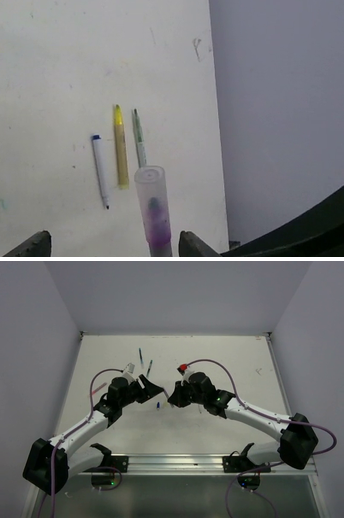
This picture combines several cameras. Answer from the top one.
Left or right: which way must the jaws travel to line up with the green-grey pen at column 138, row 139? right
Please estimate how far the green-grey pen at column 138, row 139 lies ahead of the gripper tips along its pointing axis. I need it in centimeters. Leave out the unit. 26.2
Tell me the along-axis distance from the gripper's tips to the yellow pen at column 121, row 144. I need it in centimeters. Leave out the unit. 22.6
